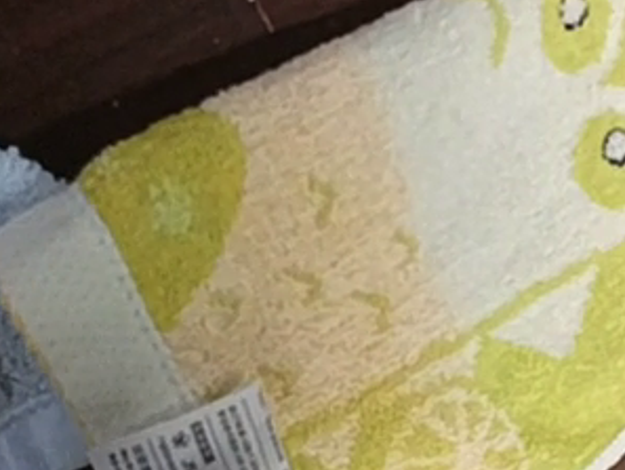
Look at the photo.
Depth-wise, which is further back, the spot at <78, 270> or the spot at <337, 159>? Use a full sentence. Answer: In this photo, of the spot at <78, 270> and the spot at <337, 159>, the more distant one is the spot at <337, 159>.
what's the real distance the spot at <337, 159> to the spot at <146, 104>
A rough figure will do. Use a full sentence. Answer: A straight line from the spot at <337, 159> to the spot at <146, 104> would be 39 mm long.
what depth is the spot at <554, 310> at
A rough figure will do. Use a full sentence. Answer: The photo places the spot at <554, 310> at a depth of 159 mm.
